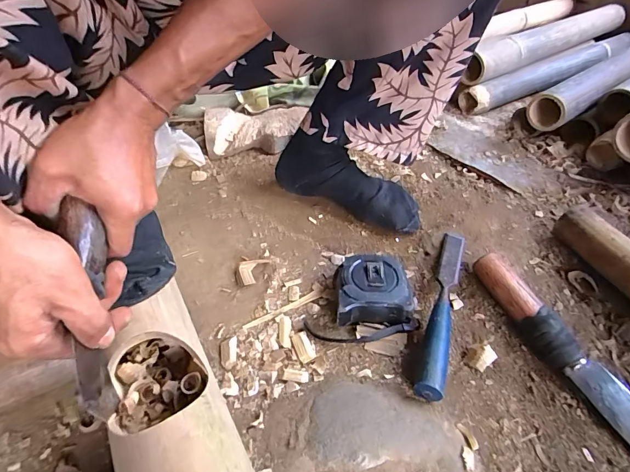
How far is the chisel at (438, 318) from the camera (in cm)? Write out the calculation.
Edge pixels: (454, 234), (427, 401)
True size ≈ 18.8 cm
Size in the image = √((454 − 427)² + (401 − 234)²) = 169 px
Focal length ≈ 380 px
Depth = focal length × true size ÷ size in the image = 380 × 18.8 ÷ 169 = 42.3 cm
